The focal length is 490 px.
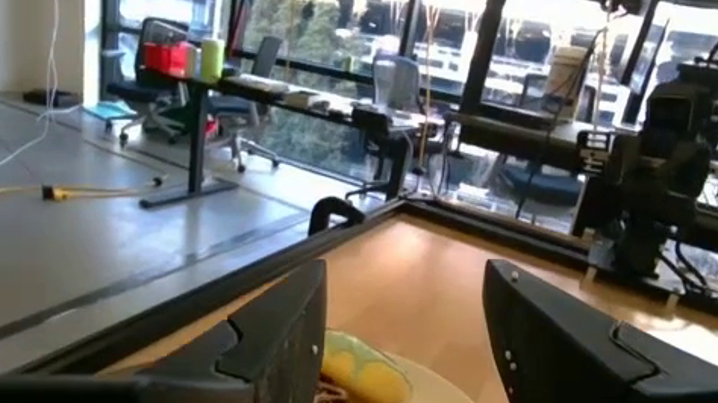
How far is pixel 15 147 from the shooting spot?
346.0cm

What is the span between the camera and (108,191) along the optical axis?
301.8cm

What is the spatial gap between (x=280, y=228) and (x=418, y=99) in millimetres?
1349

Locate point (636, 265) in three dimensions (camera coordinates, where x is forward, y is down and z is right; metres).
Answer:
(0.675, 0.090, 0.388)

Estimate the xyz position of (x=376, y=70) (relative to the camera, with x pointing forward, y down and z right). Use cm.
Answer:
(352.0, -94.3, 12.6)

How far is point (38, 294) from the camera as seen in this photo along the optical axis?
6.367 ft

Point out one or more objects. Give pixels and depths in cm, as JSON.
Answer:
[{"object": "cream-yellow donut", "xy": [353, 365], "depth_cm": 31.3}]

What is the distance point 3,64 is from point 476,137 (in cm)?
474.7

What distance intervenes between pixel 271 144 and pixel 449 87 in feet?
4.829

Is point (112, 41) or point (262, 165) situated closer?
point (262, 165)

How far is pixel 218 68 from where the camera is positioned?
2.488 metres

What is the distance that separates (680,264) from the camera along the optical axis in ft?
2.316

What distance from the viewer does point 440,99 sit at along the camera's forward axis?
351.8cm

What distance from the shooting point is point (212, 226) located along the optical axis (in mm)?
2845

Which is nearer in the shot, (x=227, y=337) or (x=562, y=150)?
(x=227, y=337)

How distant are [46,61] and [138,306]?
3.692 metres

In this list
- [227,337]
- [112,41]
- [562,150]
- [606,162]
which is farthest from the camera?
[112,41]

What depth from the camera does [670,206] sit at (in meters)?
0.641
